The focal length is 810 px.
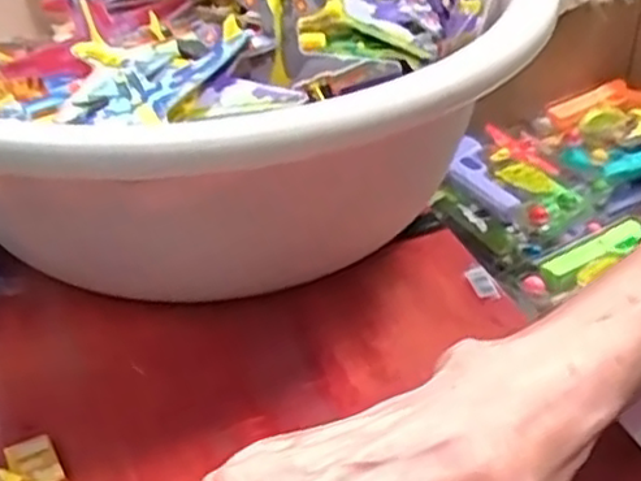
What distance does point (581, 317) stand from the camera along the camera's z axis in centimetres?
25.2

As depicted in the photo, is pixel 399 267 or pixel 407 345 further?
pixel 399 267

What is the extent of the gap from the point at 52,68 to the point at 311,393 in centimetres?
20.4

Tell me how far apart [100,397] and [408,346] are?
12.9 cm

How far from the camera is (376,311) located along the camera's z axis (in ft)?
1.204

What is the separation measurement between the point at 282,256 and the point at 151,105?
79 millimetres

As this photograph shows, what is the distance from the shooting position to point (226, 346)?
0.349 metres

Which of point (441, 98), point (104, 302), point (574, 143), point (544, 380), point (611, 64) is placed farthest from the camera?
point (611, 64)

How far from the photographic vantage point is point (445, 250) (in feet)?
1.312

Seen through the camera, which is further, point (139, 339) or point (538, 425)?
point (139, 339)

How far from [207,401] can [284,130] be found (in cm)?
12.3

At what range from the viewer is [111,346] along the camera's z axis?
348 millimetres

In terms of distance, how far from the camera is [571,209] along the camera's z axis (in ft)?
2.432

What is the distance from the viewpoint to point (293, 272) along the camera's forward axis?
0.353 metres

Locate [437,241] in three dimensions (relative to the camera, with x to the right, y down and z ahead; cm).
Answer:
(5.9, 0.1, 40.5)

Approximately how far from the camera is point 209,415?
32.0cm

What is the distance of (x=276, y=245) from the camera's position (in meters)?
0.323

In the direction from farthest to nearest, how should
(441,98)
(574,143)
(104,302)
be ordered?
1. (574,143)
2. (104,302)
3. (441,98)

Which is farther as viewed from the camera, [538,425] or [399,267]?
[399,267]

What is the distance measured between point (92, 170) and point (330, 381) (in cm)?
13.1

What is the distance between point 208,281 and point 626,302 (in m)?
0.168

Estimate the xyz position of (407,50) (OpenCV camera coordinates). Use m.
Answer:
(0.036, -0.078, 0.339)

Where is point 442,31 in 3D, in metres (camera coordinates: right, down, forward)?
(0.055, -0.093, 0.369)
